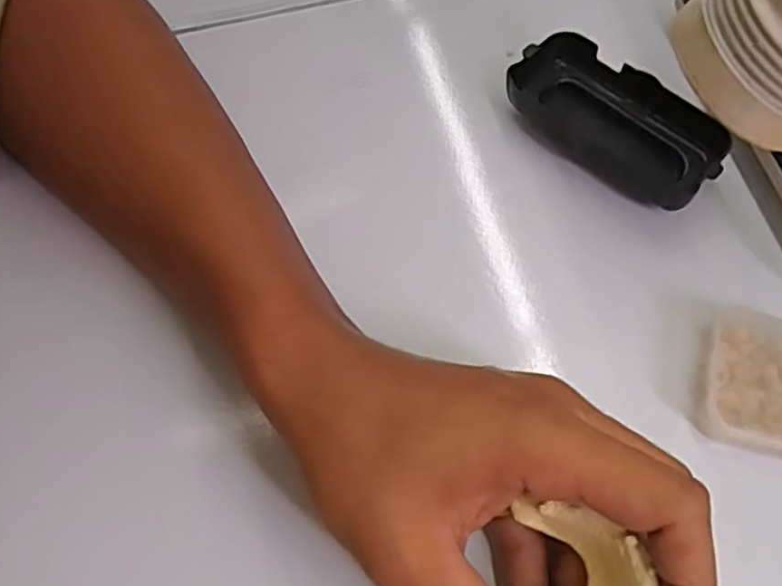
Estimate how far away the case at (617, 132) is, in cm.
34.8
